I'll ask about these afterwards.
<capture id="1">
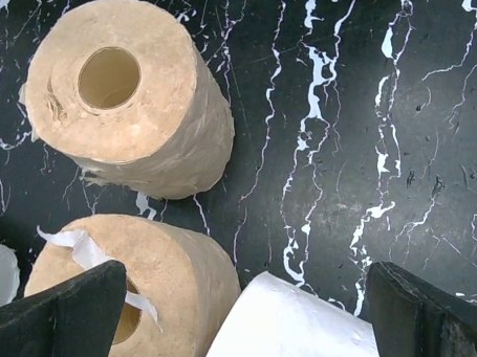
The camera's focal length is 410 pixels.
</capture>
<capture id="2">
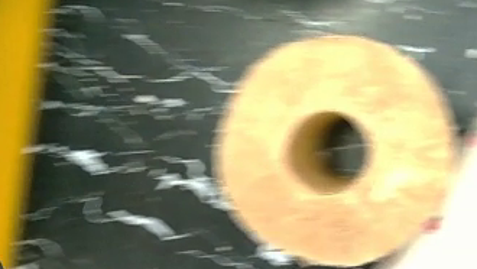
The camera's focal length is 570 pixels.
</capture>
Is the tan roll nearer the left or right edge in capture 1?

left

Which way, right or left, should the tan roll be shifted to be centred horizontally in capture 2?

left

